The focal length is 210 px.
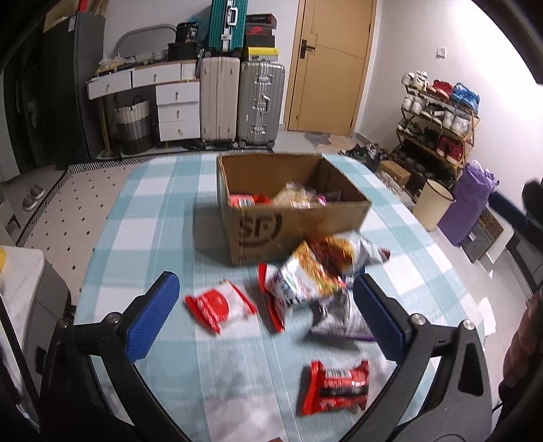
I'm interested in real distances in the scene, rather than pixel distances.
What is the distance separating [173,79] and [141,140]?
23.06 inches

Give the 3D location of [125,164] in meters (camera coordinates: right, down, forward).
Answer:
(-1.129, -0.395, 1.368)

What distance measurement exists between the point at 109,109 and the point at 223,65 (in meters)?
1.135

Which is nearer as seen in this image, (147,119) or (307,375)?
(307,375)

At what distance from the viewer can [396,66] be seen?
1452mm

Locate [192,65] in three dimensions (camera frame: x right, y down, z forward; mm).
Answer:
(-554, -1106, 1210)

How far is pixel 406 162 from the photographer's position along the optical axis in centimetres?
137.7

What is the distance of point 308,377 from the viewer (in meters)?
0.177

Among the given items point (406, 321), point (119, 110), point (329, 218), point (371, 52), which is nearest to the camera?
point (406, 321)

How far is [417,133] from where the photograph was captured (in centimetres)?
126.3

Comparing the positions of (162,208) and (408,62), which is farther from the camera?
(408,62)

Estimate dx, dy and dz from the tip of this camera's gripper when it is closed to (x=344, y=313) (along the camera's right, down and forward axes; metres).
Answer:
(0.086, 0.074, 0.066)

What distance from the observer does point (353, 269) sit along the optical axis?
249 millimetres

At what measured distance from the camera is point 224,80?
1.307 meters

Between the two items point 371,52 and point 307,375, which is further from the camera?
point 371,52

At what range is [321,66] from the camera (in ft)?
5.766

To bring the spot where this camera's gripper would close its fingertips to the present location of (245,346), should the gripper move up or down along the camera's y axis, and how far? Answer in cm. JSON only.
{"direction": "down", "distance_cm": 11.8}

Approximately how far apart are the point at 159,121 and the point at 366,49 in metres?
2.342

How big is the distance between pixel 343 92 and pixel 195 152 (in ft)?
5.823

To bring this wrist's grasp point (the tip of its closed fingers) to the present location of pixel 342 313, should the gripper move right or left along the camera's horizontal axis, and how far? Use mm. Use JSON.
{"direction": "right", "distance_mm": 84}

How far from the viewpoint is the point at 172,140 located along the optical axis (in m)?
1.585

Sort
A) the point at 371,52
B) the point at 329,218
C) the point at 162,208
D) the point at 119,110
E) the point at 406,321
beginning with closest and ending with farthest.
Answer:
1. the point at 406,321
2. the point at 329,218
3. the point at 162,208
4. the point at 119,110
5. the point at 371,52

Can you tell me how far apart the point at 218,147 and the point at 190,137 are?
0.251 meters

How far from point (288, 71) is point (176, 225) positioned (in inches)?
81.22

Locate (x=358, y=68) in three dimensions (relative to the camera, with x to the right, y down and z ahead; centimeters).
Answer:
(107.3, -167.1, 180.9)

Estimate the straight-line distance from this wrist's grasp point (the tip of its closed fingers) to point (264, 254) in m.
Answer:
0.152

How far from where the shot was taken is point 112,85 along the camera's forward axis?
3.378ft
